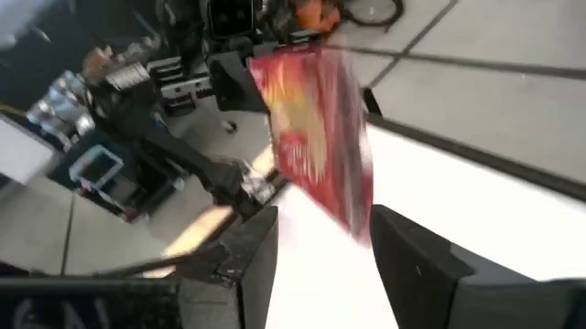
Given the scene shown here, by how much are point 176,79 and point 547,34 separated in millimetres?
2179

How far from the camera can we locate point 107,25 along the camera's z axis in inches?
127.18

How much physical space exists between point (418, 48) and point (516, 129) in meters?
1.068

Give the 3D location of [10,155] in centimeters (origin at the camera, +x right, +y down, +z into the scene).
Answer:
(-381.0, -13.9, 392.9)

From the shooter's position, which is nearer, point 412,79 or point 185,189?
point 412,79

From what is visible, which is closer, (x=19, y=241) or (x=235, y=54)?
(x=235, y=54)

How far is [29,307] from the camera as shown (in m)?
0.035

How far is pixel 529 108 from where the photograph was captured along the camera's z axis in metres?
1.445

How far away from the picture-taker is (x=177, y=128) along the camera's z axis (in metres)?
3.483

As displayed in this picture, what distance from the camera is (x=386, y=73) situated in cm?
222.9

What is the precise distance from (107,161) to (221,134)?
3.329ft

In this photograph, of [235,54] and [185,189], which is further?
[185,189]

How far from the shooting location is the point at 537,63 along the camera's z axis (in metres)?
1.581

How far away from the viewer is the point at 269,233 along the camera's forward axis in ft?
0.271

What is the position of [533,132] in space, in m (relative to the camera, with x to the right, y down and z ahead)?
(1.114, -0.155, 1.362)

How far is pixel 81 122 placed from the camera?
2.148 metres

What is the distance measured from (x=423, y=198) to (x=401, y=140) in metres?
0.165

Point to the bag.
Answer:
(316, 137)
